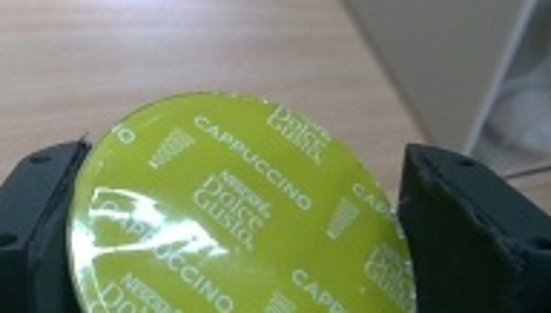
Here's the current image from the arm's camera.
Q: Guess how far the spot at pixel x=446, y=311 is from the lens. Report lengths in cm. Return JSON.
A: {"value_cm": 8.6}
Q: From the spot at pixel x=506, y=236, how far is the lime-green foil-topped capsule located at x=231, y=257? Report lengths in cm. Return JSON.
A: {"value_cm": 3.2}
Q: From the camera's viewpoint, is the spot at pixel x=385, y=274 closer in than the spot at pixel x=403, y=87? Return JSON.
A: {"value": true}
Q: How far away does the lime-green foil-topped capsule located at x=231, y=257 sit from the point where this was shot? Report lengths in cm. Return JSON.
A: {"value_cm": 7.6}
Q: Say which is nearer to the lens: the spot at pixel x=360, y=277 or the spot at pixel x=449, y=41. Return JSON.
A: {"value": "spot at pixel x=360, y=277"}
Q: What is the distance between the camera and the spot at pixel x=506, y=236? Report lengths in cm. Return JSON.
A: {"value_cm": 7.6}
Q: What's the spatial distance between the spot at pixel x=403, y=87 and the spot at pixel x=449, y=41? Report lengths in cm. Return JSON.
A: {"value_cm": 2.8}
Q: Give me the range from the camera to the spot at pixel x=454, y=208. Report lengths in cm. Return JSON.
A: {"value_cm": 8.6}
